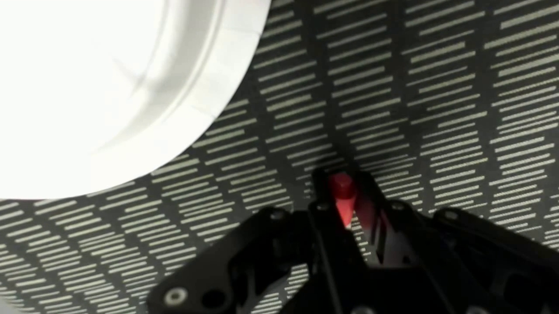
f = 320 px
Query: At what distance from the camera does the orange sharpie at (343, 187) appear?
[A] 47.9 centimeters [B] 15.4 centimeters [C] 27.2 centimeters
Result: B
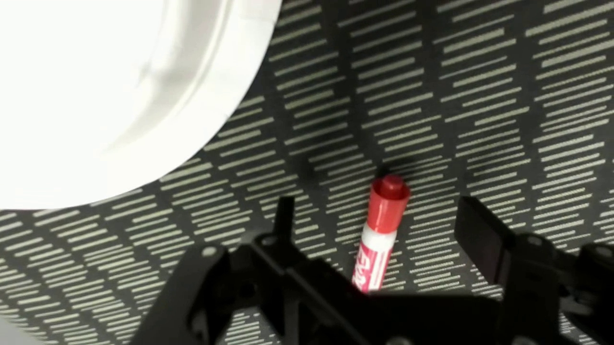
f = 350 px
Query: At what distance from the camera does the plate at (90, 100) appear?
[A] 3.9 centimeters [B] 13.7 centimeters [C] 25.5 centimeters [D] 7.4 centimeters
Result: B
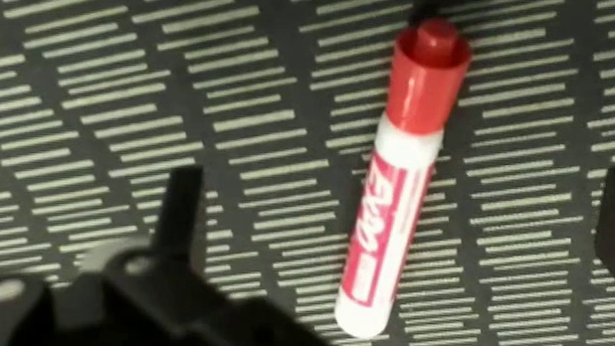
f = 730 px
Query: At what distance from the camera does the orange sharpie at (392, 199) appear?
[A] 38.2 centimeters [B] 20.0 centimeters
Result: B
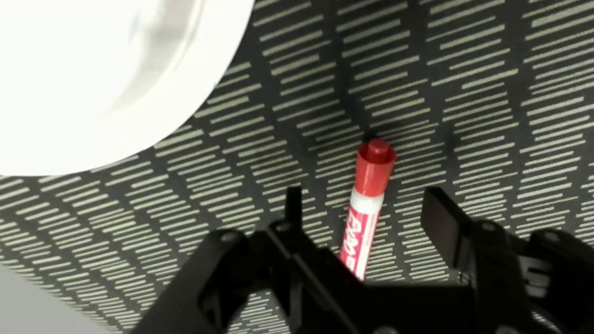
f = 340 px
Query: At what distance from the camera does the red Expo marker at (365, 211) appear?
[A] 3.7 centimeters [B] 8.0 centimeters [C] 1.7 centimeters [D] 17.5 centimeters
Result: D
